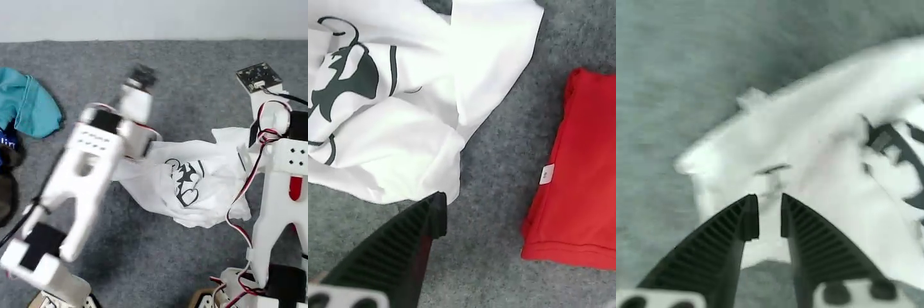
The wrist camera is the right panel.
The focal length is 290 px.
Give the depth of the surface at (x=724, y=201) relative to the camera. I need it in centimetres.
Around 19.8 cm.
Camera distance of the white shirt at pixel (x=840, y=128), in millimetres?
Somewhere near 192 mm.
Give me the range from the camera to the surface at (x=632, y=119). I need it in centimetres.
Roughly 20.1 cm.
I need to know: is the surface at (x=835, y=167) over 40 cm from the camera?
no
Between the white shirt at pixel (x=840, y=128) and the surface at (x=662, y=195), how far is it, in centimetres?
Just about 13.0 cm.
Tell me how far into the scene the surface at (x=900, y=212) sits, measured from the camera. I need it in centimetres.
Roughly 16.3 cm.
